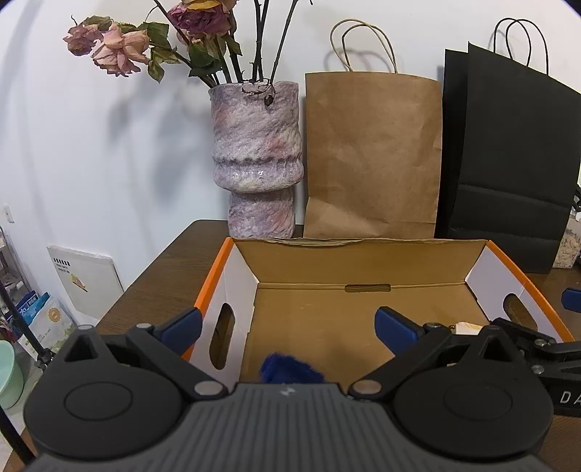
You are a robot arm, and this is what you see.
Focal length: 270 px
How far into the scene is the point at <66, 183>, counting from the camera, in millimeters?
578 mm

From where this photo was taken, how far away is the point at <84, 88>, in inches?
16.9 in

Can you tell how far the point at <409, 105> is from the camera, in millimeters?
315 mm

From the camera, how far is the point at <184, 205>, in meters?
0.538 m

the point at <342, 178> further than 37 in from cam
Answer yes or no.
no

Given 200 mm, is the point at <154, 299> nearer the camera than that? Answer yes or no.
no

